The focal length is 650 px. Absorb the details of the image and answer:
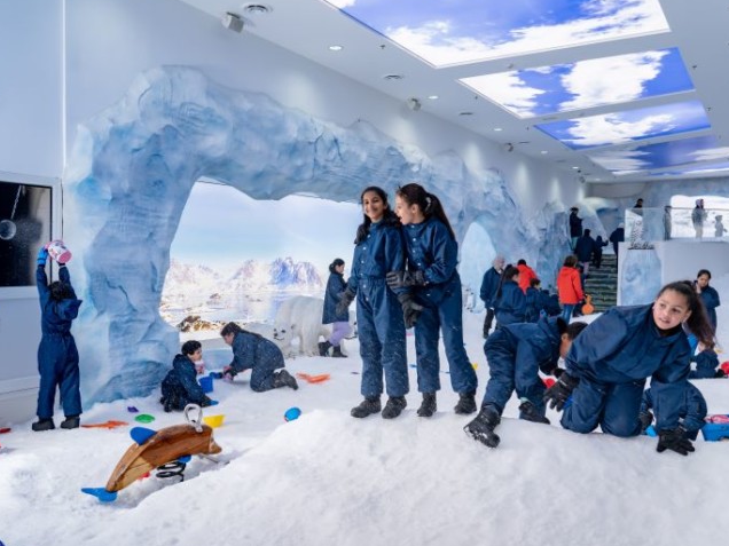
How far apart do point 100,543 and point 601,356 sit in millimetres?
2577

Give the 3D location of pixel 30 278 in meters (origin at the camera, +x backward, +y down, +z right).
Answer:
(-5.62, 0.05, -2.95)

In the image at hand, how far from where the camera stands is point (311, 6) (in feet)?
23.4

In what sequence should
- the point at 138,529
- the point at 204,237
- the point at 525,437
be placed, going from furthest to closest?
the point at 204,237 > the point at 525,437 > the point at 138,529

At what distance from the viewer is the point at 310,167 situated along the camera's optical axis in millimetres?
9035

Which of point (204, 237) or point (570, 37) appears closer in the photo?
point (570, 37)

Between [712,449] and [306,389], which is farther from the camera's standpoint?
[306,389]

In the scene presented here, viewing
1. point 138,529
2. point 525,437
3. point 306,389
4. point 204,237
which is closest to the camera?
point 138,529

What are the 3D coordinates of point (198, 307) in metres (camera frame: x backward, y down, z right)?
(-10.98, 0.59, -2.84)

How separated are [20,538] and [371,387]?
83.0 inches

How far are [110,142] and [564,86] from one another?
23.9ft

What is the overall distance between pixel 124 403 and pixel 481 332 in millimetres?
7845

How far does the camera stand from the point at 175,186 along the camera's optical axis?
7.04 meters

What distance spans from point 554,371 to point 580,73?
7.23m

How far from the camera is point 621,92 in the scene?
10.8m

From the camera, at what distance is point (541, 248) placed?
59.4 feet

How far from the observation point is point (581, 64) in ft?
30.8

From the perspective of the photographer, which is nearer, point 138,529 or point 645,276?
point 138,529

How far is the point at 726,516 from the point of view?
9.50 feet

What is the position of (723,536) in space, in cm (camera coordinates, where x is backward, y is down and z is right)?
(-279, 113, 153)

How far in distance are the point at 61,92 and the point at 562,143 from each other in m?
12.2

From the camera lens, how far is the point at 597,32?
813cm

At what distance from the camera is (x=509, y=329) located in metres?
3.99
